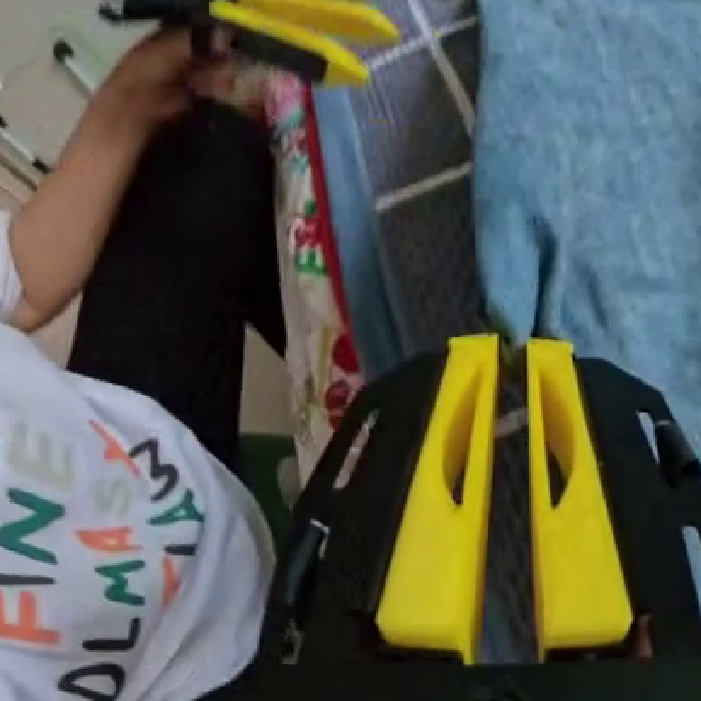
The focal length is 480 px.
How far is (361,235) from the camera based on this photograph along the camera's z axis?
1.018ft

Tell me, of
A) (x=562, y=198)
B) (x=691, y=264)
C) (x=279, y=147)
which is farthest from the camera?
(x=279, y=147)

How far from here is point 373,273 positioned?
295 millimetres

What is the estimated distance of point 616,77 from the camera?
0.24 m

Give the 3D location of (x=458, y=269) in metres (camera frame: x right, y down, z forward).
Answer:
(0.060, -0.047, 0.267)

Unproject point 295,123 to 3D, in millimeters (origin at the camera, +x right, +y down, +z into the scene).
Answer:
(-60, -200, 415)

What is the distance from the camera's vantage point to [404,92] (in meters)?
0.35

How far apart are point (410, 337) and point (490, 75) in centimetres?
17.9

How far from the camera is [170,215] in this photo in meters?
0.43

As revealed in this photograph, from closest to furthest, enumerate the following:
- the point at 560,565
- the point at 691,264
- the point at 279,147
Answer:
1. the point at 560,565
2. the point at 691,264
3. the point at 279,147

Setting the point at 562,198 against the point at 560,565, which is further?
the point at 562,198

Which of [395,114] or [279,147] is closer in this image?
[395,114]

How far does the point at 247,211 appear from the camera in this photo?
45.2 centimetres

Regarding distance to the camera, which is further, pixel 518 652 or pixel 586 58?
pixel 586 58

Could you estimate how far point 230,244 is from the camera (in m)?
0.45

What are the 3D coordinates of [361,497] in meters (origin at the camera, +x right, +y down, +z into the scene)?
(0.001, 0.025, 0.081)

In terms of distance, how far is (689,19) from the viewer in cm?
23.6

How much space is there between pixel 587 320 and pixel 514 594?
5.28 inches

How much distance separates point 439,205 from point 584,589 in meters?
0.27

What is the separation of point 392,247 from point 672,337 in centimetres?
17.7

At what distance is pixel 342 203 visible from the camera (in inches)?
12.96

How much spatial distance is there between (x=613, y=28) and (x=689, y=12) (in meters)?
0.07

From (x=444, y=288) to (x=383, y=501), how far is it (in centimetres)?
20.3
